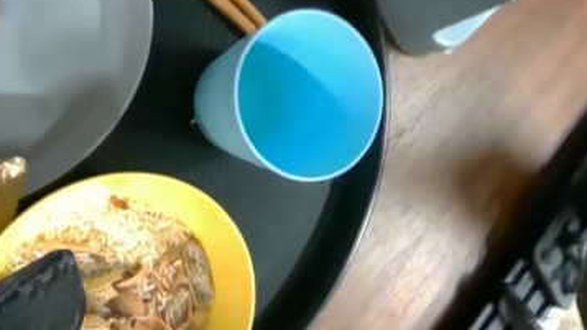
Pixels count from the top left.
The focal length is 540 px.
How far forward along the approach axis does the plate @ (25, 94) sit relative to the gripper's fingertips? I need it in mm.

156 mm.

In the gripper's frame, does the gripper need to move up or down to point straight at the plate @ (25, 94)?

Down.

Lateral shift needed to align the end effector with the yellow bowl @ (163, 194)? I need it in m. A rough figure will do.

0.08 m left.

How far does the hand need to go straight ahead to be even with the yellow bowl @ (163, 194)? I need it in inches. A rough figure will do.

5 in.

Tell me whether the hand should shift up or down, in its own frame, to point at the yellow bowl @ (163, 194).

Down.

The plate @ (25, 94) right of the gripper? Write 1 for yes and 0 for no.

0

